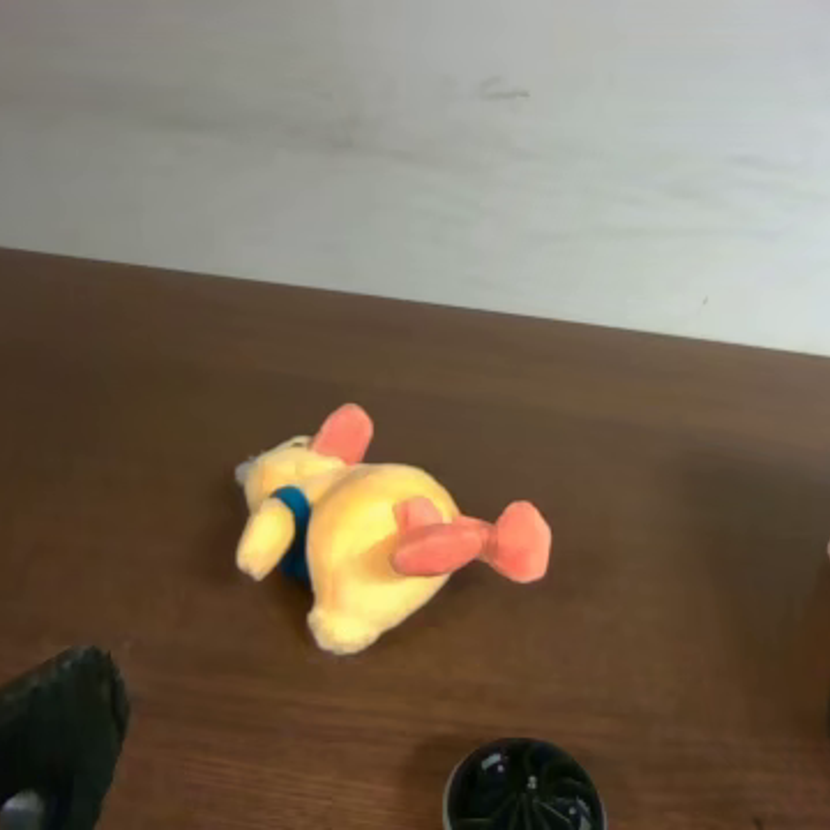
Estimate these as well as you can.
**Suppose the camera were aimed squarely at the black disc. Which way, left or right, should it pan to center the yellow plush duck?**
left

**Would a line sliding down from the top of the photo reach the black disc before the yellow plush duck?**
no

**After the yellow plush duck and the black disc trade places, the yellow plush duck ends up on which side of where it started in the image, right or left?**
right

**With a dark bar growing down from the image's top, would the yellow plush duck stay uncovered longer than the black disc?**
no

